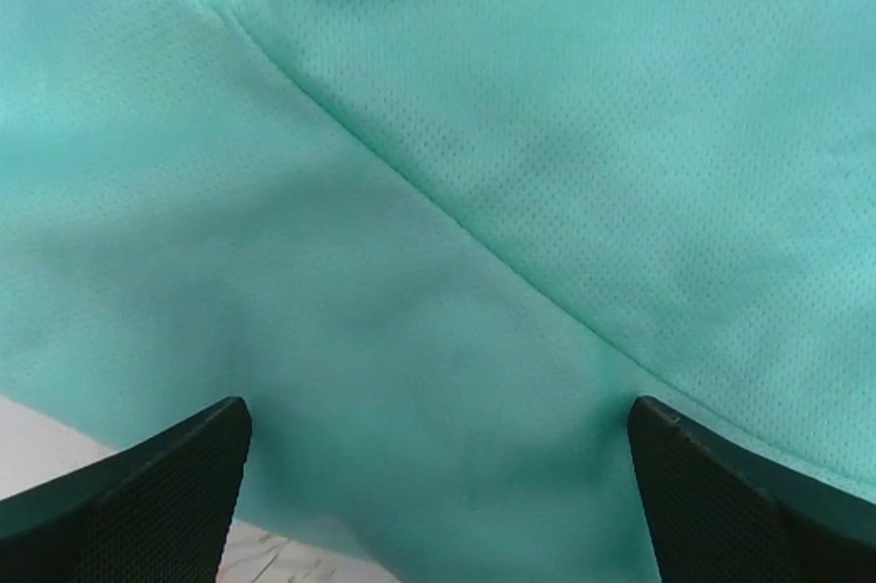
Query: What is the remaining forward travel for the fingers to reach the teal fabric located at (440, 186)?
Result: 1.1 inches
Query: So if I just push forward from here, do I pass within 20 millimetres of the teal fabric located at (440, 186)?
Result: No
